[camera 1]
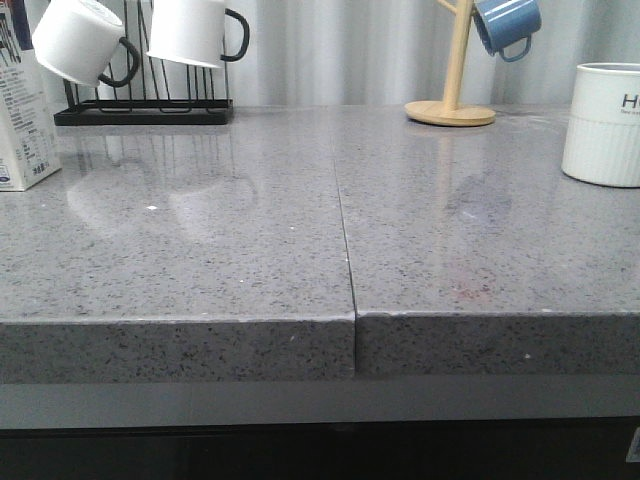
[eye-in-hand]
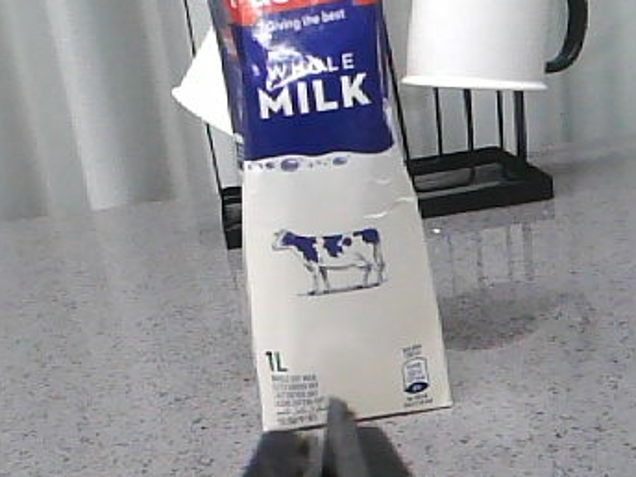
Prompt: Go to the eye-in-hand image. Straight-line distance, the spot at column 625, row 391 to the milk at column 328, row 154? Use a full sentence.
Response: The spot at column 625, row 391 and the milk at column 328, row 154 sit about 152 mm from each other.

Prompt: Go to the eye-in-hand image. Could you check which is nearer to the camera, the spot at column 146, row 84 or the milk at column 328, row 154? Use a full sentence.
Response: Looking at the spot at column 146, row 84 and the milk at column 328, row 154, the camera sits closer to the milk at column 328, row 154.

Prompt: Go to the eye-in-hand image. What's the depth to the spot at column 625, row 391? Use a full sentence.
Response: From the lens, the spot at column 625, row 391 is about 352 mm away.

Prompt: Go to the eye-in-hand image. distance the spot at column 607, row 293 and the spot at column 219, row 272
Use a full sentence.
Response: The distance separating the spot at column 607, row 293 and the spot at column 219, row 272 is roughly 231 mm.

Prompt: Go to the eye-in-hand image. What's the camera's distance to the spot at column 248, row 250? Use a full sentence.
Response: Measured from the camera, the spot at column 248, row 250 is 328 mm away.

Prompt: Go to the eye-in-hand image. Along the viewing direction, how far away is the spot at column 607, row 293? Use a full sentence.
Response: From the lens, the spot at column 607, row 293 is about 453 mm away.

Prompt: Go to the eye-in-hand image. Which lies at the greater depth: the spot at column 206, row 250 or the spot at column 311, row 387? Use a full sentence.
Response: Of the spot at column 206, row 250 and the spot at column 311, row 387, the one with the larger depth is the spot at column 206, row 250.

